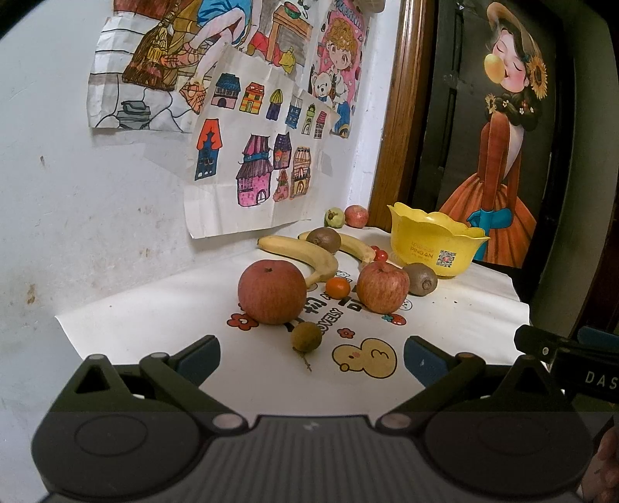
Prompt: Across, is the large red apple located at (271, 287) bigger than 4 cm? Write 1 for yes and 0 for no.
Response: 1

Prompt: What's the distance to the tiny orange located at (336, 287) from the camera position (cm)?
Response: 35.7 cm

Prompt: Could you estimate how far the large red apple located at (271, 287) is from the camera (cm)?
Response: 26.1 cm

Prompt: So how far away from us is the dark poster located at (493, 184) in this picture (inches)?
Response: 37.5 in

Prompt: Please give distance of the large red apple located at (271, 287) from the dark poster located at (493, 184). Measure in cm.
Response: 109.4 cm

